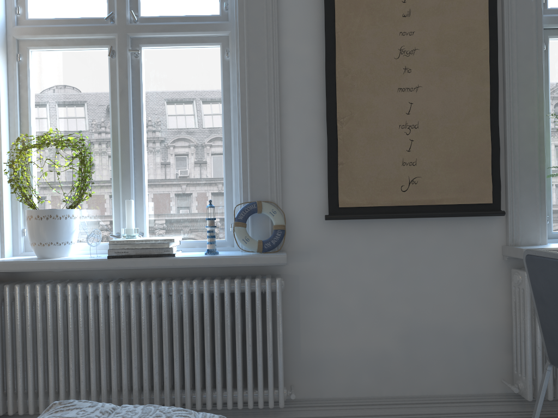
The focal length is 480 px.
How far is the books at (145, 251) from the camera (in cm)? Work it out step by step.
Opposite edges: (107, 252), (175, 252)
Actual span ≈ 29.3 cm
Span in pixels = 175 − 107 = 68 px
Depth = focal length × actual span ÷ span in pixels = 480 × 29.3 ÷ 68 = 206.8 cm
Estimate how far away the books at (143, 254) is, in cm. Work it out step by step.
Opposite edges: (107, 254), (173, 252)
Actual span ≈ 28.6 cm
Span in pixels = √((173 − 107)² + (254 − 252)²) = 66 px
Depth = focal length × actual span ÷ span in pixels = 480 × 28.6 ÷ 66 = 208.0 cm
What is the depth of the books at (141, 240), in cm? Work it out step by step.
Opposite edges: (109, 240), (181, 239)
Actual span ≈ 31.3 cm
Span in pixels = √((181 − 109)² + (240 − 239)²) = 72 px
Depth = focal length × actual span ÷ span in pixels = 480 × 31.3 ÷ 72 = 208.7 cm
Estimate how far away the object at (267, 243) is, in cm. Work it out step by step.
Opposite edges: (232, 227), (285, 227)
Actual span ≈ 23.1 cm
Span in pixels = 285 − 232 = 53 px
Depth = focal length × actual span ÷ span in pixels = 480 × 23.1 ÷ 53 = 209.2 cm
